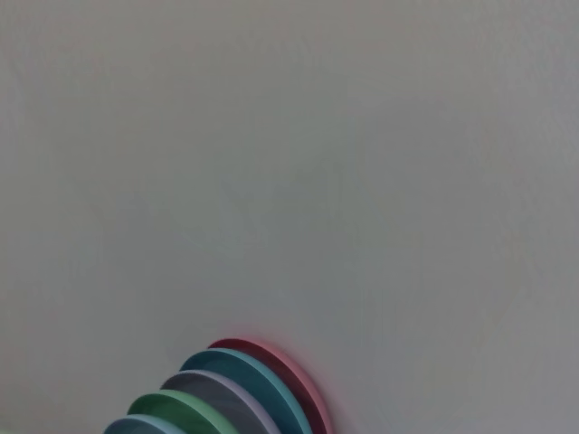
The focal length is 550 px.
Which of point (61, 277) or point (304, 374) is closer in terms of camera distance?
point (304, 374)

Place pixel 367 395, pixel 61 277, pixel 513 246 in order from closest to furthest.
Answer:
1. pixel 513 246
2. pixel 367 395
3. pixel 61 277

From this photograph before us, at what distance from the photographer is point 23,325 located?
79.9 centimetres

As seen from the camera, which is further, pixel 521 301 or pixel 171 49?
pixel 171 49

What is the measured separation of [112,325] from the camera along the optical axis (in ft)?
2.280

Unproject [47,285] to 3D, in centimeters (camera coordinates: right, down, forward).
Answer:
(-33.2, 9.0, 73.9)

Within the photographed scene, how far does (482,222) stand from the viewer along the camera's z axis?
41.4cm

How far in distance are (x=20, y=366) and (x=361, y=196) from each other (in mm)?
658

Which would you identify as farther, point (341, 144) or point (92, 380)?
point (92, 380)

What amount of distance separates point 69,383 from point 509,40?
0.719 meters

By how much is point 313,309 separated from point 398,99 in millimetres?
212

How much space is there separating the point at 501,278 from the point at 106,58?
43.4 centimetres

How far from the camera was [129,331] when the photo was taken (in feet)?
2.232

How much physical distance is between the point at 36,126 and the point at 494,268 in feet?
1.755

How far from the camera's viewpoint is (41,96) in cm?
63.4

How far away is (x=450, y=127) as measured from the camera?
40.8 centimetres

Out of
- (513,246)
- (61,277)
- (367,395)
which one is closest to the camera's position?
(513,246)

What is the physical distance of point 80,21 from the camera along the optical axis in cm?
56.8

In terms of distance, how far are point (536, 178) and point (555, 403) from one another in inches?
6.91

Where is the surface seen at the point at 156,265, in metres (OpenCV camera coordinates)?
(-0.156, 0.053, 0.619)

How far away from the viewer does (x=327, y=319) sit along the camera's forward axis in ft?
1.690

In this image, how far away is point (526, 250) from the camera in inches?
15.89

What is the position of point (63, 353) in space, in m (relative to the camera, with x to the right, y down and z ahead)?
(-0.323, 0.189, 0.771)
